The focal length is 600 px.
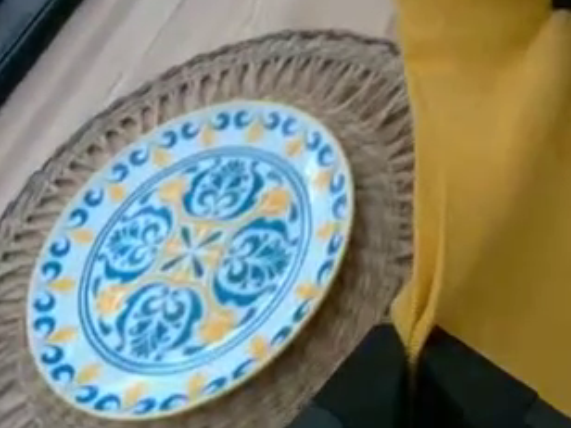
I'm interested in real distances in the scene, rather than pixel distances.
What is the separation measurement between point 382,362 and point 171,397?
0.23 metres

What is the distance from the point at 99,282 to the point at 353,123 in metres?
0.18

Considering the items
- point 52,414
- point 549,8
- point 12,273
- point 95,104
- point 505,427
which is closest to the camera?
point 505,427

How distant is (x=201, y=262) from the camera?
0.35 meters

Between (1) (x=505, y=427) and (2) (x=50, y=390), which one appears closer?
(1) (x=505, y=427)

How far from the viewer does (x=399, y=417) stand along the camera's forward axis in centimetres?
7.4

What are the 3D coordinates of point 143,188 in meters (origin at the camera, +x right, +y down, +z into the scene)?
(-0.091, -0.016, 0.406)

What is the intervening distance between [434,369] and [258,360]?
21.1 centimetres

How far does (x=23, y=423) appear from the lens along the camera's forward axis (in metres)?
0.35

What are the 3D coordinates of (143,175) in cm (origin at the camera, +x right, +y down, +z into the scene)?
(-9.2, -2.5, 41.1)

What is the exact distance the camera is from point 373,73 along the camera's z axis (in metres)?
0.39

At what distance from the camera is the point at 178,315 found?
1.087 ft

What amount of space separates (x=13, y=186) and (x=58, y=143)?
48 mm

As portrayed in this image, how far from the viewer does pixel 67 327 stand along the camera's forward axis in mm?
356

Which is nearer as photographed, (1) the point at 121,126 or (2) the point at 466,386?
(2) the point at 466,386

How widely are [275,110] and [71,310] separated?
0.17m

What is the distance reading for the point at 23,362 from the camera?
1.234ft

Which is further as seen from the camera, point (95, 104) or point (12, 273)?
point (95, 104)

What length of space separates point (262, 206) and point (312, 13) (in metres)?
0.19

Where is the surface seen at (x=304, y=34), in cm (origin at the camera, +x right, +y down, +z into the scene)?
(1.6, -13.2, 45.0)

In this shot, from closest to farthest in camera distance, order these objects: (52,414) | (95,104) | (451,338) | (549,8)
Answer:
(451,338)
(549,8)
(52,414)
(95,104)

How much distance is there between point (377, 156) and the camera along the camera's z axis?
350 millimetres

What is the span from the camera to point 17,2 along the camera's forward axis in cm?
281.7
